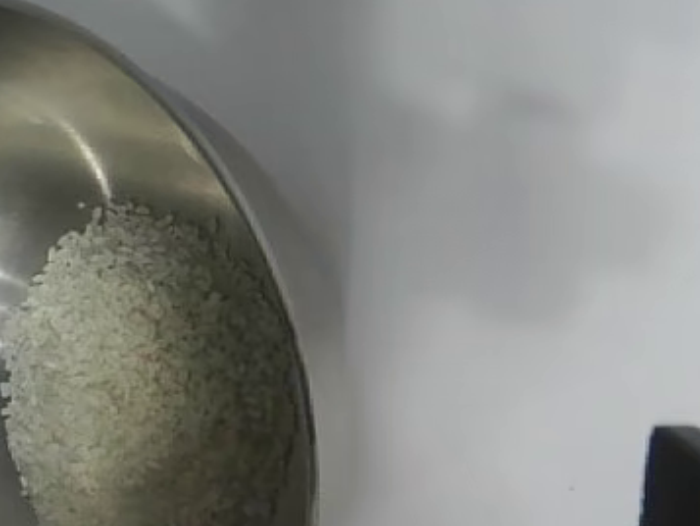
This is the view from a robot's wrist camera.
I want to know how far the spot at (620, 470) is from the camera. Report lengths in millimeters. ~260 mm
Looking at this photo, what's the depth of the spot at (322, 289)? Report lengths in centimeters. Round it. ~27 cm
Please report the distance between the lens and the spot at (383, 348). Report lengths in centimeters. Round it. ~28 cm
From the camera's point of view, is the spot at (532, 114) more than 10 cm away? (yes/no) yes
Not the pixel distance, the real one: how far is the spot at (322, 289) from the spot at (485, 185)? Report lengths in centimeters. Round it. ~5 cm
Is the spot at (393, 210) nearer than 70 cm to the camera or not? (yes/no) yes
